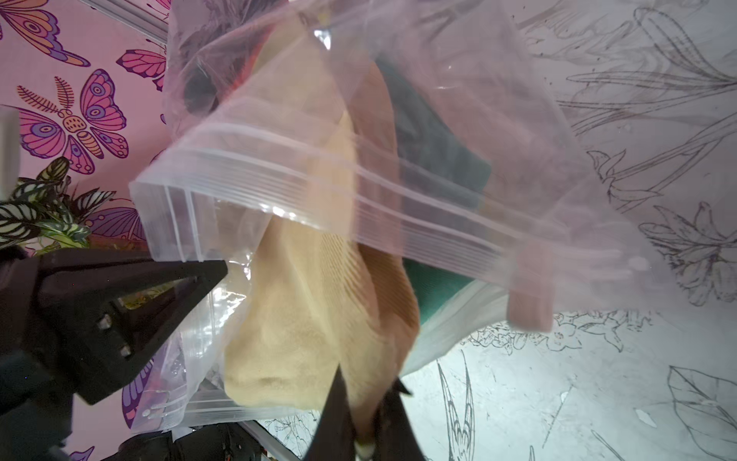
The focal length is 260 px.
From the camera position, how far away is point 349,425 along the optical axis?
66 mm

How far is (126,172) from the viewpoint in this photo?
57.3 centimetres

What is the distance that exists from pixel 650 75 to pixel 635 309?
0.399ft

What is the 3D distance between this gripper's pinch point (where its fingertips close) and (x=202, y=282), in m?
0.129

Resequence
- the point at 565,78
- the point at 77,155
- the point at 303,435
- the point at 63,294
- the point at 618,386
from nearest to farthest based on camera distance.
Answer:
the point at 63,294 < the point at 618,386 < the point at 565,78 < the point at 303,435 < the point at 77,155

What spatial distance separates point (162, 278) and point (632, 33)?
30.4cm

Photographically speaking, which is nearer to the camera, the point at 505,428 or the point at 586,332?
the point at 586,332

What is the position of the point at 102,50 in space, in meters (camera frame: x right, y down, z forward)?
(-0.557, -0.351, 0.554)

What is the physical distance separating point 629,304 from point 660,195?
5.7cm

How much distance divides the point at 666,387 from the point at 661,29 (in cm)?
17.9

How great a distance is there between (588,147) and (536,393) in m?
0.148

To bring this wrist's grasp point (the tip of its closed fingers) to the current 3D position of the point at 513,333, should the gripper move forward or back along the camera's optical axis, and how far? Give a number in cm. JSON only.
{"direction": "forward", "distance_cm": 8.1}

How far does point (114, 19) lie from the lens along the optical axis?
57.0 cm

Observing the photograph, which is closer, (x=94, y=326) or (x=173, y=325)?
(x=94, y=326)

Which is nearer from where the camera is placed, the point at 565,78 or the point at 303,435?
the point at 565,78

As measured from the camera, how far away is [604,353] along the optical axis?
0.483ft

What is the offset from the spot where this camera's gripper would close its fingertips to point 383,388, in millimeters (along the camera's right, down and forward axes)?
(5, -10, -26)

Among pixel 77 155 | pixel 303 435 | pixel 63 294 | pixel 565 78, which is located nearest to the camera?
pixel 63 294

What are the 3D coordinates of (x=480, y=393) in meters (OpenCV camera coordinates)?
(0.085, 0.113, 0.186)

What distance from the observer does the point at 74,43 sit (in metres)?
0.522

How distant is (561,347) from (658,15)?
18.5 centimetres

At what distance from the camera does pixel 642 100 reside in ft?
0.479

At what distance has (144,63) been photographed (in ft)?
1.998

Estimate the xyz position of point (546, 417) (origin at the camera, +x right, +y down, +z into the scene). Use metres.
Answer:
(0.115, 0.111, 0.161)

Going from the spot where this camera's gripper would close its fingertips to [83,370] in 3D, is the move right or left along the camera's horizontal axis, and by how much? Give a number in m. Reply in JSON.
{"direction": "left", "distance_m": 0.140}

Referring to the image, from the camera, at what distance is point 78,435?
0.503 metres

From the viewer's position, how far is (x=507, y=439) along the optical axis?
6.82 inches
